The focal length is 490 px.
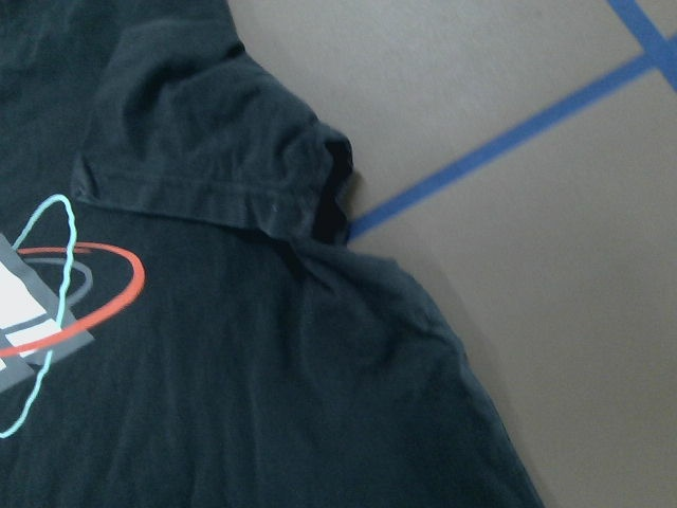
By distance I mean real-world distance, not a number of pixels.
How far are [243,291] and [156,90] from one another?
134 mm

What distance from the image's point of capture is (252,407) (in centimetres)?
26.6

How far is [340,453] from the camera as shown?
9.87 inches

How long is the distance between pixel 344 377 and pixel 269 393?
45 millimetres

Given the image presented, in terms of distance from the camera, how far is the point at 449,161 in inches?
10.06

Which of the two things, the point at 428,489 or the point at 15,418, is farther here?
the point at 15,418

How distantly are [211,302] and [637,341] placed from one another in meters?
0.219

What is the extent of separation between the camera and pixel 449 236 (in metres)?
0.251

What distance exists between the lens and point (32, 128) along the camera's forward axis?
0.340 meters

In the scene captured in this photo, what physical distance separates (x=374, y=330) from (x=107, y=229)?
187 millimetres

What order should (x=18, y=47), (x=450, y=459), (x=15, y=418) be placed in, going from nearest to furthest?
(x=450, y=459)
(x=15, y=418)
(x=18, y=47)

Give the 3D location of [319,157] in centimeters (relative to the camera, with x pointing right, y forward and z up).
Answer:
(-1.0, 23.5, 4.6)

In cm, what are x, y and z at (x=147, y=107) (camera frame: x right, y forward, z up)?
(-11.8, 30.0, 8.9)

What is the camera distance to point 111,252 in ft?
1.018

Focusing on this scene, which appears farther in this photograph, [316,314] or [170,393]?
[170,393]

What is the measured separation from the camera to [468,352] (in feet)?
0.800

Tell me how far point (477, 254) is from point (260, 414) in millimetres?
143

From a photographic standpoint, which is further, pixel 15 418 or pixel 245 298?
pixel 15 418

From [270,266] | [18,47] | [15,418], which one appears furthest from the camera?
[18,47]

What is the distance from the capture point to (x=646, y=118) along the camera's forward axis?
23.0 centimetres

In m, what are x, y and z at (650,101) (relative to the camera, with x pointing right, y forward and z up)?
(0.147, 0.231, 0.072)

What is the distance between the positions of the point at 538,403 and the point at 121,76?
30.4cm

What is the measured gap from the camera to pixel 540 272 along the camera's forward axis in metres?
0.237
